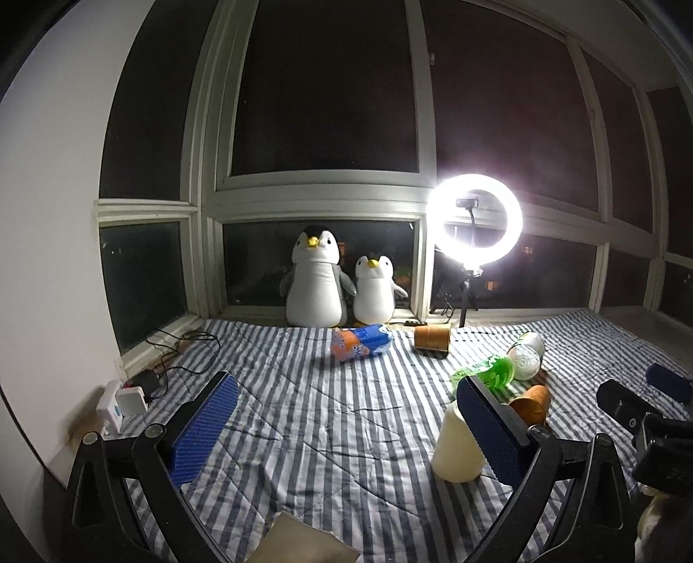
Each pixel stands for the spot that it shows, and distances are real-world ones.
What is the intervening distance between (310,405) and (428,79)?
0.987 m

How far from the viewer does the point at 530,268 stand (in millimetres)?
858

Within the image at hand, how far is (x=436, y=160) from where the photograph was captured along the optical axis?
0.742 meters

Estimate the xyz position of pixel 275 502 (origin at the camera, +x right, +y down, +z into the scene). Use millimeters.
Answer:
(-85, 243, 235)

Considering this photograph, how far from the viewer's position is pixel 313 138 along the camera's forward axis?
72.5 cm

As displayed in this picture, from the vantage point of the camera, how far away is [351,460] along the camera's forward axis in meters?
0.310

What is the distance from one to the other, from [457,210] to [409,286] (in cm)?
29.8

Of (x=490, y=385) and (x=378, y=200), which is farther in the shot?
(x=378, y=200)

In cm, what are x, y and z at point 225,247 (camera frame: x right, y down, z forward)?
(-42.7, -16.8, 85.4)

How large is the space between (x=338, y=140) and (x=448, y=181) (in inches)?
14.30

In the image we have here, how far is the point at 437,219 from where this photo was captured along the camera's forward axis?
2.214ft

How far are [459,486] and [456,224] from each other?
723 mm

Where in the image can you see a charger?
[126,400]

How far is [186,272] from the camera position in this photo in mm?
769

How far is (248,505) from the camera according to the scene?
224 millimetres

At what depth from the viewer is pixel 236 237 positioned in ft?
2.773

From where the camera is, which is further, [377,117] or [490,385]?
[377,117]

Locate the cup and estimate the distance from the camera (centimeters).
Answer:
(455,451), 25.6 centimeters

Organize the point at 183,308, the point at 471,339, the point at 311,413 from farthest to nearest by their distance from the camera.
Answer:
the point at 183,308, the point at 471,339, the point at 311,413
